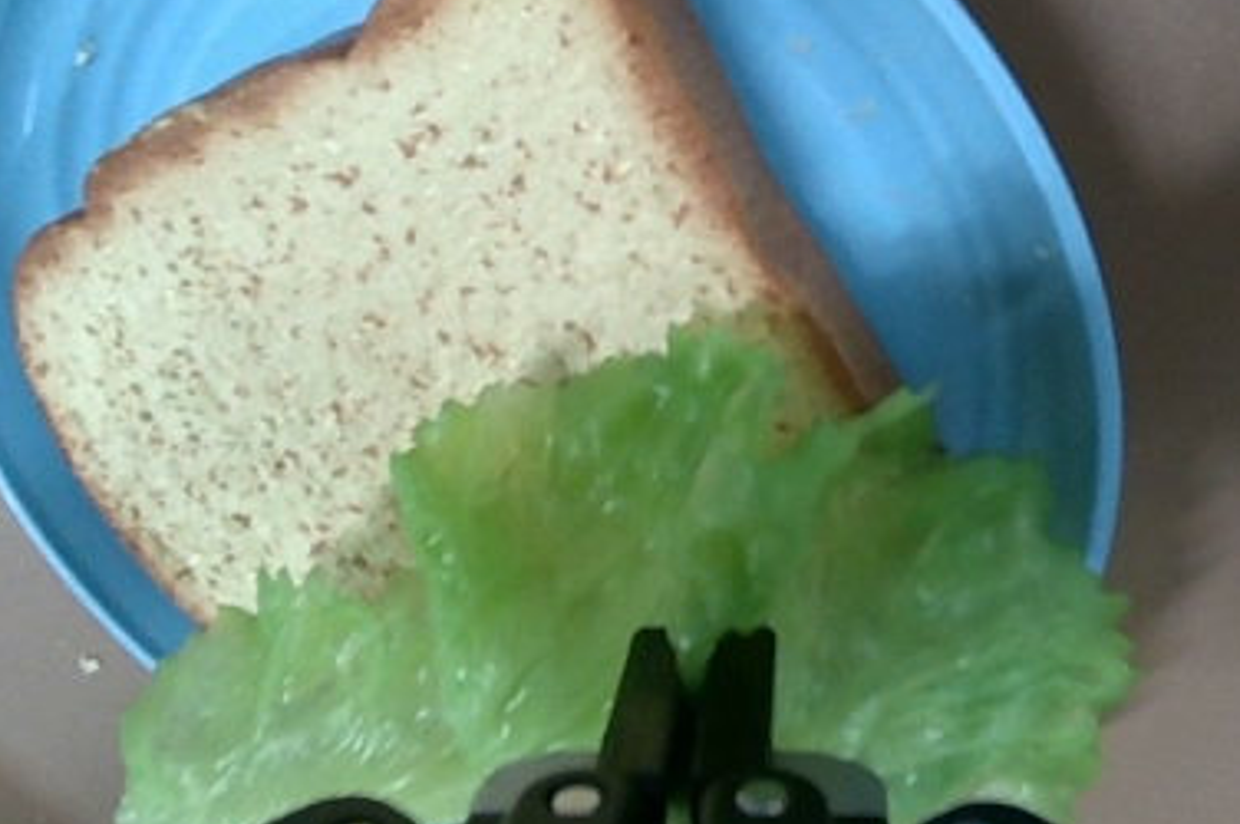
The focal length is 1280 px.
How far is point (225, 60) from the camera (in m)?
0.207
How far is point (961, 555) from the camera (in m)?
0.171
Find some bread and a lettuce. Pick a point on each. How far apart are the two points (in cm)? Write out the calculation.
Bread: pixel (509, 186), depth ≈ 18.0 cm
Lettuce: pixel (641, 492), depth ≈ 16.9 cm
Difference in the image plane ≈ 4.6 cm
Depth difference = 18.0 - 16.9 = 1.1 cm
Straight-line distance = sqrt(difference in the image plane^2 + depth difference^2) = sqrt(4.6^2 + 1.1^2) = 4.7 cm
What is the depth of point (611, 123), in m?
0.172
